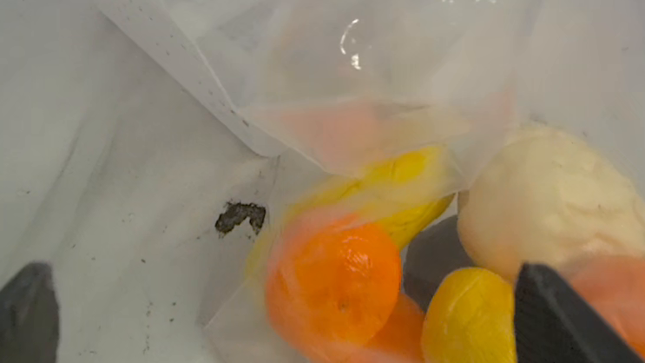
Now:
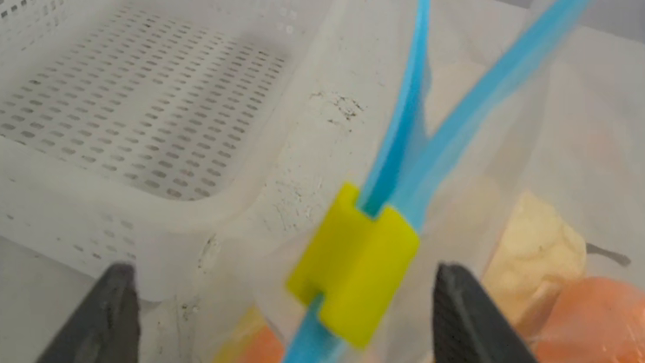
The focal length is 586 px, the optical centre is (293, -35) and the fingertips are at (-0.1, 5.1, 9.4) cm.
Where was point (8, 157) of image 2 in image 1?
[165, 4]
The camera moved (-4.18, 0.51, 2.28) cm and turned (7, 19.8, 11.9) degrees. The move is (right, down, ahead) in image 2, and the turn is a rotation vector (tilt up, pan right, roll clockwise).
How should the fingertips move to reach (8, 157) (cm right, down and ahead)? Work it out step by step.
Match in image 1: (165, 4)
Lens distortion: small
With the camera's turn undone = (165, 4) rotated by (-7, -19.8, -11.9) degrees = (-57, 142)
Parallax in x = -57 - 8 = -65 px
Pixels from centre = -57 - 293 = -350 px
Depth = (focal length * move right - pixels from centre * move ahead) / parallax = (586 * (-4.18) - (-350) * 2.28) / (-65) = (-2449.48 - (-798)) / (-65) = -1651.48 / (-65) = 25.4 cm
Right of the camera ~ -12.4 cm
Down from the camera ~ 7.8 cm
From the fingertips = (right, down, depth) - fingertips = (-12.4, 7.8, 25.4) - (-0.1, 5.1, 9.4) = (-12.3, 2.7, 16.0) cm
Is that point where the fingertips would close? no
